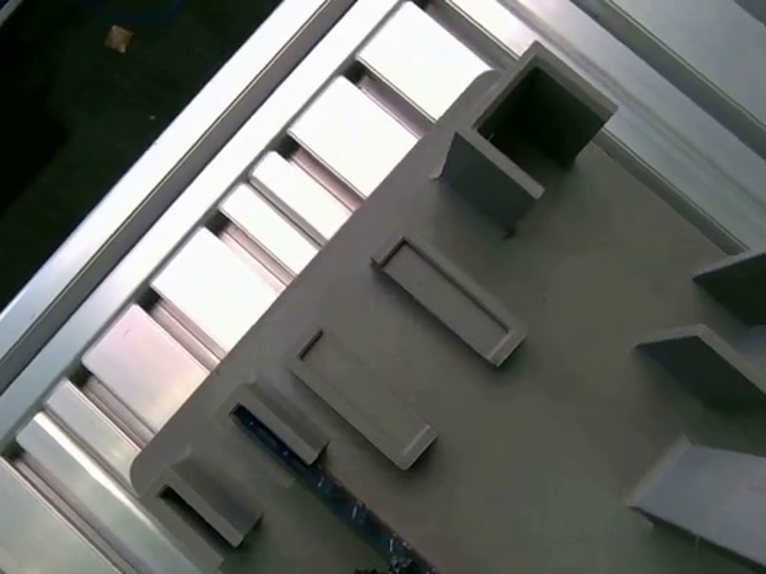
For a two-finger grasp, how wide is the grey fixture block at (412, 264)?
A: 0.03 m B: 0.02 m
B
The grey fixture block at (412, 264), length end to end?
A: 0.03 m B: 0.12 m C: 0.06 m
C
